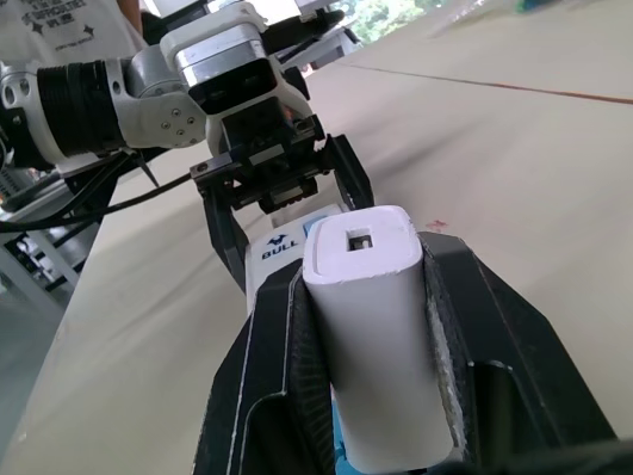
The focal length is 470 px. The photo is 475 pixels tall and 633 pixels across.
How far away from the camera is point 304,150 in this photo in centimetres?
26.1

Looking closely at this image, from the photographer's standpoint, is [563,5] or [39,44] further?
[39,44]

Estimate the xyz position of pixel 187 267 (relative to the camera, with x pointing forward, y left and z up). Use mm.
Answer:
(350, 95, -23)

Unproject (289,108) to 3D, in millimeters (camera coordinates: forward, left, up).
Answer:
(268, 15, 73)

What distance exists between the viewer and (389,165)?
31.7 centimetres

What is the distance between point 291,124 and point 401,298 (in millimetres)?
195

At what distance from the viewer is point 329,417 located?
74 mm

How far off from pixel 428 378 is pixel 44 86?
291mm

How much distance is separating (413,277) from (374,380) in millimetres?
21

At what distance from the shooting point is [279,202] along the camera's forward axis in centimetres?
27.6

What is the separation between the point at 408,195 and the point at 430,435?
0.19m

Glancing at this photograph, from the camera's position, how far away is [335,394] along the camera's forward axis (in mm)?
89

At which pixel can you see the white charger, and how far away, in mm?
(376,328), 81 mm

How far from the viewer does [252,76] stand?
22.1cm

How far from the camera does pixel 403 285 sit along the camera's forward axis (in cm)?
7.9

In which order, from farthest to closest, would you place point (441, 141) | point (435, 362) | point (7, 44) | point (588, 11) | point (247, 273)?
point (7, 44)
point (588, 11)
point (441, 141)
point (247, 273)
point (435, 362)

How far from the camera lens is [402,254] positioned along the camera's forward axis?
82 millimetres

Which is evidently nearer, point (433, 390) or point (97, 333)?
point (433, 390)
